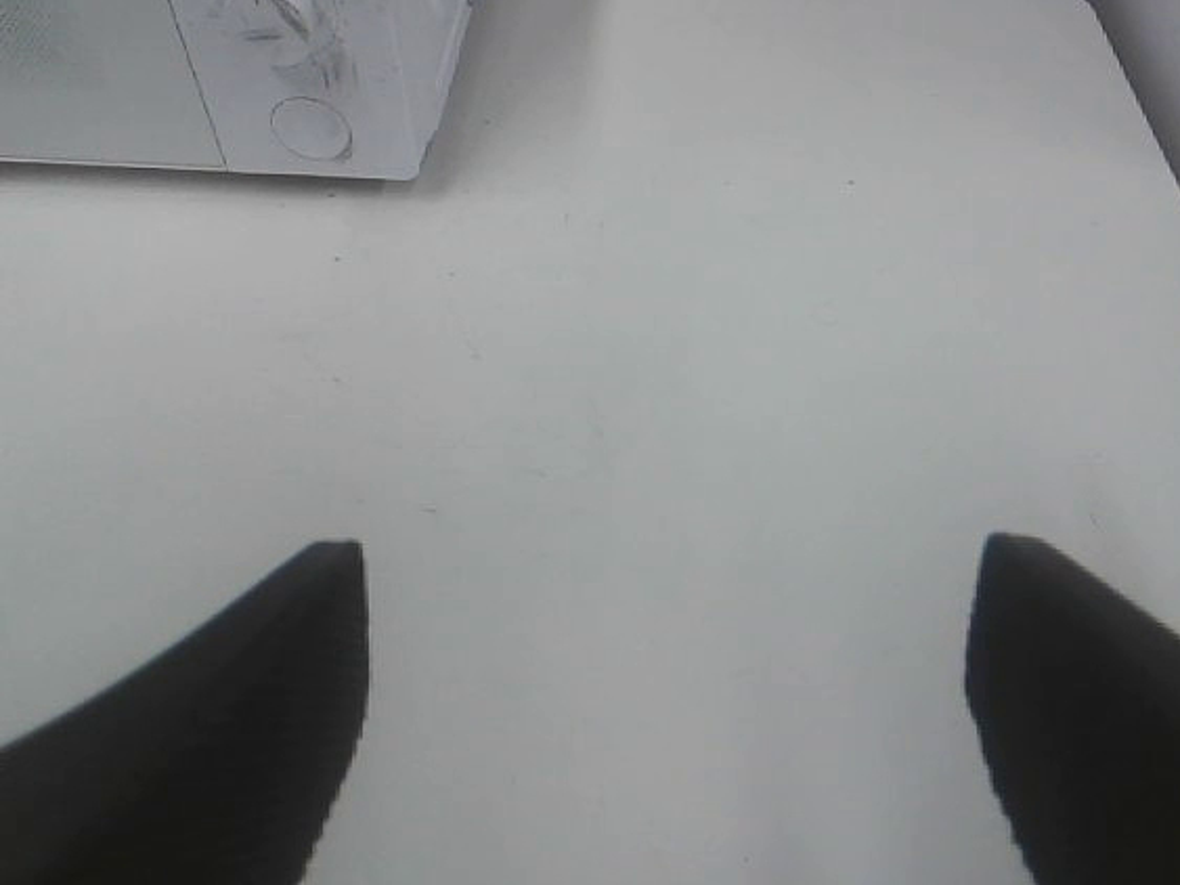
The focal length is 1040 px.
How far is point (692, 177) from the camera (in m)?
0.560
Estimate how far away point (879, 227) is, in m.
0.540
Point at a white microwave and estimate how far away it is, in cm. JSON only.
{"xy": [198, 24], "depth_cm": 45.7}
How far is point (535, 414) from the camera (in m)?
0.449
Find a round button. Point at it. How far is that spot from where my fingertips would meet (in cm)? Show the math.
Where the fingertips would meet: at (670, 613), depth ≈ 12.0 cm
Round button: at (309, 128), depth ≈ 49.8 cm
Ahead = object depth - fingertip depth = 49.8 - 12.0 = 37.8 cm
Right of the fingertips ≈ -17.0 cm
Down from the fingertips ≈ -13.2 cm
Distance = √(ahead² + right² + down²) = √(37.8² + (-17.0)² + (-13.2)²) = 43.5 cm
